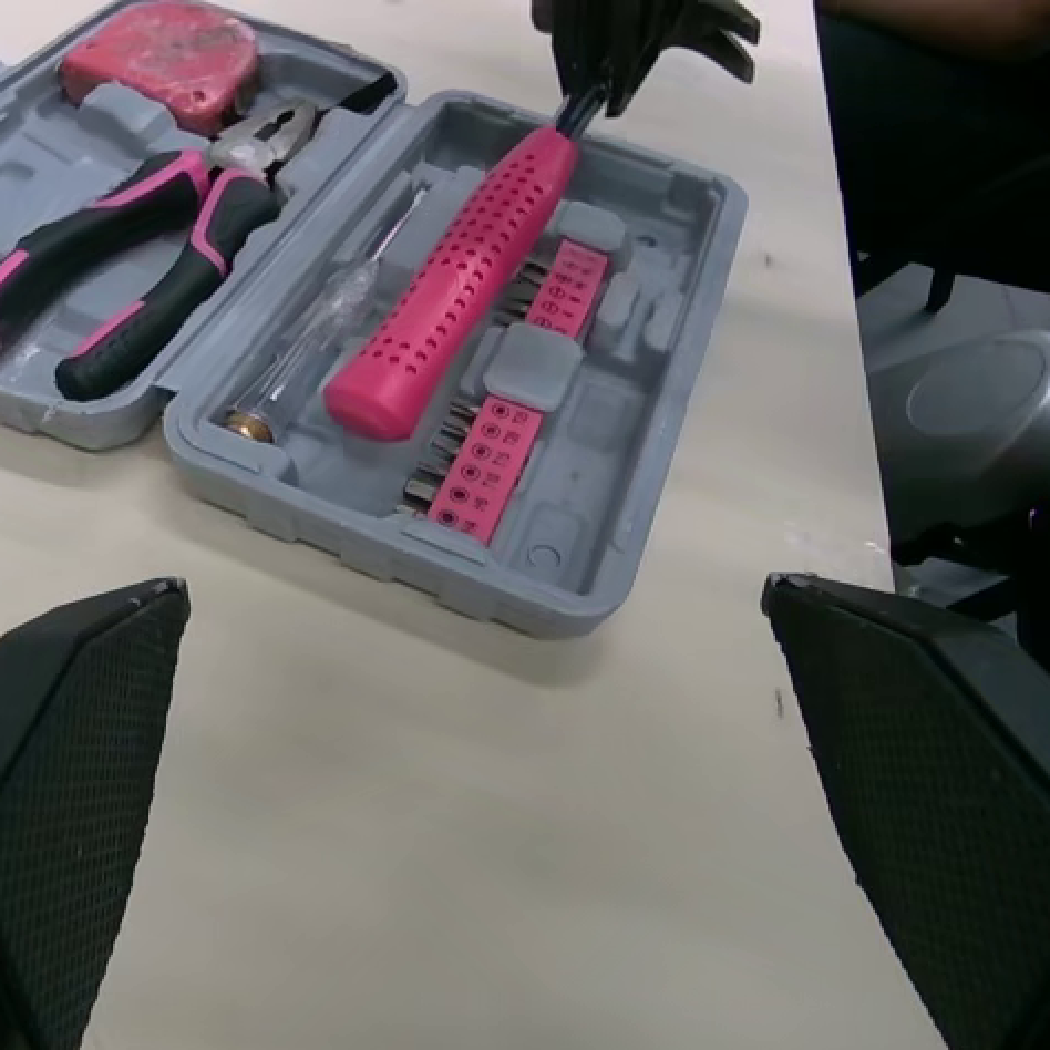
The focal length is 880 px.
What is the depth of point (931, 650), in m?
0.071
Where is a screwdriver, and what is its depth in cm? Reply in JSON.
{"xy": [351, 300], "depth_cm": 24.9}
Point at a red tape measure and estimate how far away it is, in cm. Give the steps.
Position in the image: (160, 45)
Endpoints: (84, 38), (252, 82)
Apparent size = sqrt((252 - 84)**2 + (82 - 38)**2) = 174 px
Actual size ~ 6.0 cm
Distance = focal length * actual size / apparent size = 880 * 6.0 / 174 = 30.3 cm
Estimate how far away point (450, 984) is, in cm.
16.4
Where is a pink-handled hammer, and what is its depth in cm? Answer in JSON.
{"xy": [448, 275], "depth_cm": 21.7}
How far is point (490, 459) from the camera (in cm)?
21.7
